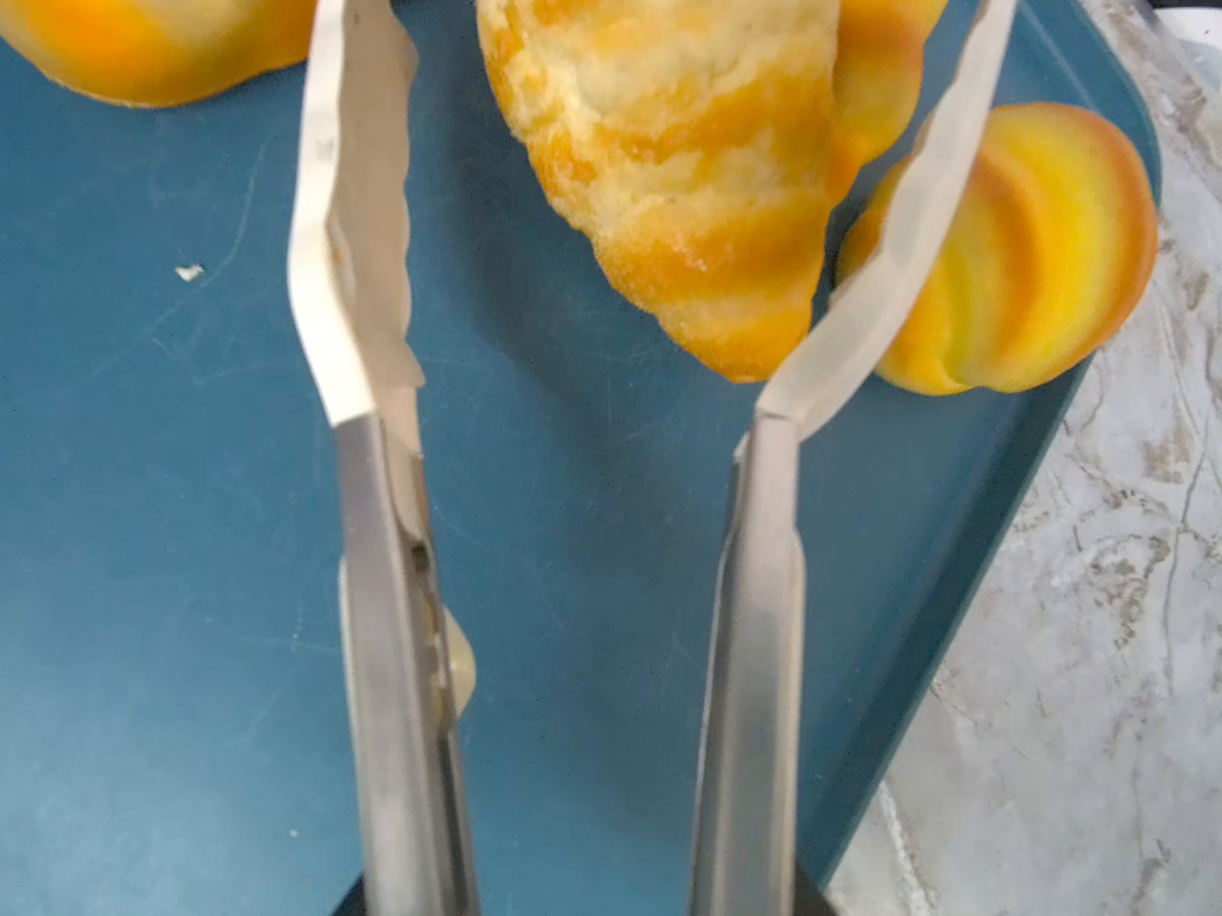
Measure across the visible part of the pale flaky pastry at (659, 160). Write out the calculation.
Physical size ≈ 5.7 cm
Opposite edges: (530, 160), (832, 160)
Apparent size = 832 − 530 = 302 px
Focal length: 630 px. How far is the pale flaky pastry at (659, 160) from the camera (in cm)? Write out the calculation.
Depth = focal length × physical size ÷ apparent size = 630 × 5.7 ÷ 302 = 11.9 cm
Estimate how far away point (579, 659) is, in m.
0.153
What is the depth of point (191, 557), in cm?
12.8
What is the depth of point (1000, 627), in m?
0.204
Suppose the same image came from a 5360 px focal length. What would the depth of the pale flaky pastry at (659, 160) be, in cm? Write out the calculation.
Depth = focal length × physical size ÷ apparent size = 5360 × 5.7 ÷ 302 = 101.2 cm
